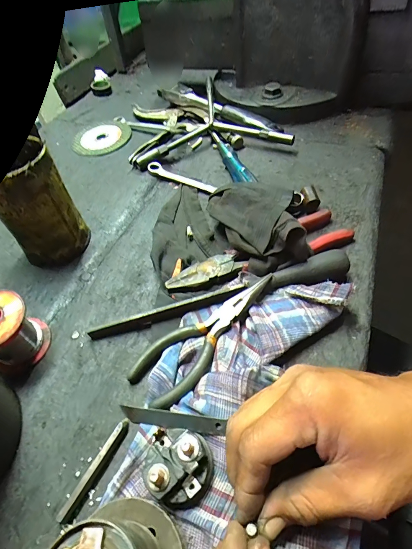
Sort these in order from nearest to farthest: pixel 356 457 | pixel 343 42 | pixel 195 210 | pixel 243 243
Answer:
pixel 356 457 < pixel 243 243 < pixel 195 210 < pixel 343 42

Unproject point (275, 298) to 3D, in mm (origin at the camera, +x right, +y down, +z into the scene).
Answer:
(66, 23, 296)

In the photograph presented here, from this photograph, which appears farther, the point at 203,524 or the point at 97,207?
the point at 97,207

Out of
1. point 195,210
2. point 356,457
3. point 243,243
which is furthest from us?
point 195,210

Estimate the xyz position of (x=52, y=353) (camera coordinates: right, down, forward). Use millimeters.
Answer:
(-141, 73, 287)

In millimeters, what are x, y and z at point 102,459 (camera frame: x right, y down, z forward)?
(-77, 138, 234)

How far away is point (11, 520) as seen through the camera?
0.216 meters

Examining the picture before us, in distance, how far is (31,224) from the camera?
12.12 inches

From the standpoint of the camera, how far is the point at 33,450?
0.240 m

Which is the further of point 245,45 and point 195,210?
point 245,45

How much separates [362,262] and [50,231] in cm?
32.1

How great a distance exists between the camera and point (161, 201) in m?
0.416

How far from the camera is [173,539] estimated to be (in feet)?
0.615

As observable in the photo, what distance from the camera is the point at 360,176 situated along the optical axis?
0.393m

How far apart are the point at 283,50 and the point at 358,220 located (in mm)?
318

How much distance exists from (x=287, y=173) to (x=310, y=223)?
10.9 cm

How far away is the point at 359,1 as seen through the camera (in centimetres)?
38.4

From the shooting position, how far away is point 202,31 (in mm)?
486

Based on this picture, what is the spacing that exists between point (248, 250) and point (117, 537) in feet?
0.775

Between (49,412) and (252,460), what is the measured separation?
175 millimetres

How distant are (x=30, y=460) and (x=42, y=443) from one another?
1.3cm

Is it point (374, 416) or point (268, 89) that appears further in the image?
point (268, 89)

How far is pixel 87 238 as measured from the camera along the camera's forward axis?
370 mm
